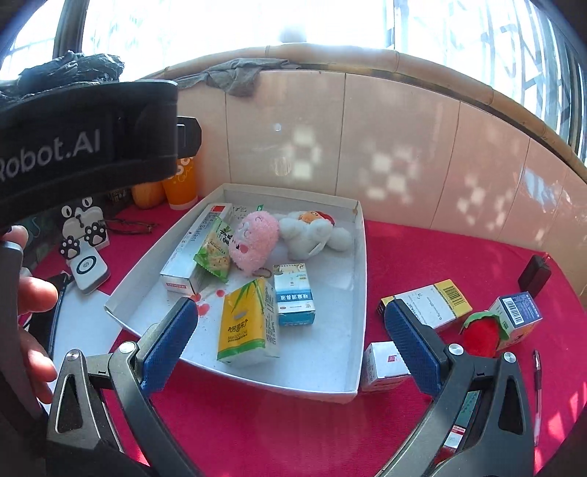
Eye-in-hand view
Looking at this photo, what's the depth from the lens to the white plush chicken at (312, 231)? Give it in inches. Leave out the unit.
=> 10.3
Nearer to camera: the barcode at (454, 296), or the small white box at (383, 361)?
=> small white box
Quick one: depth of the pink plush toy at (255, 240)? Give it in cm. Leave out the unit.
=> 25.0
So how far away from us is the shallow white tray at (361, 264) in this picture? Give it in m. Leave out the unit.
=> 0.254
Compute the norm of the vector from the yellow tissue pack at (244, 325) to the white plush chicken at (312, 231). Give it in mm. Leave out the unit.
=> 134
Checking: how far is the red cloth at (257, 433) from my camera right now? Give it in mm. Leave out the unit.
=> 132
